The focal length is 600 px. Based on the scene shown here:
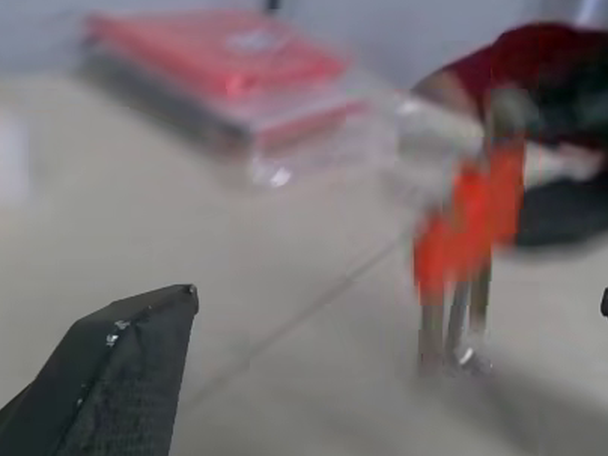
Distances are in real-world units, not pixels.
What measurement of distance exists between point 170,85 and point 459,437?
0.366 m

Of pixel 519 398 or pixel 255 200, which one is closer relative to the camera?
pixel 519 398

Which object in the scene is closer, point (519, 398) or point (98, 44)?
point (519, 398)

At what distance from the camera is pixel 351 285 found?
387mm

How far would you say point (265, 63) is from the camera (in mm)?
537

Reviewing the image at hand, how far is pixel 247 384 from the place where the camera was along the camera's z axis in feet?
0.983

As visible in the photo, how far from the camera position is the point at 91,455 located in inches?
2.48

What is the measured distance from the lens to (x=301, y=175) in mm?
502

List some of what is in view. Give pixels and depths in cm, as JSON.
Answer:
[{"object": "holder", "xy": [468, 221], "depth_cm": 14.1}]

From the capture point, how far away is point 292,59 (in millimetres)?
561

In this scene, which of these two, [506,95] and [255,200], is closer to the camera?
[506,95]

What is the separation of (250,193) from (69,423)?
16.00 inches

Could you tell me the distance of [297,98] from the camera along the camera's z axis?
533 millimetres

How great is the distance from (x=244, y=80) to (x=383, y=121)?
148 millimetres

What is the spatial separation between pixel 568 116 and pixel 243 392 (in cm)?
20.6

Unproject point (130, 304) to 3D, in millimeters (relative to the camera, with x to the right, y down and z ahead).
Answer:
(-24, 11, 85)

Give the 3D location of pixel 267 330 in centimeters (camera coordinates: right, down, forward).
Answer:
(-2.0, 5.8, 33.6)

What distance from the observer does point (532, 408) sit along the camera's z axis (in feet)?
1.033
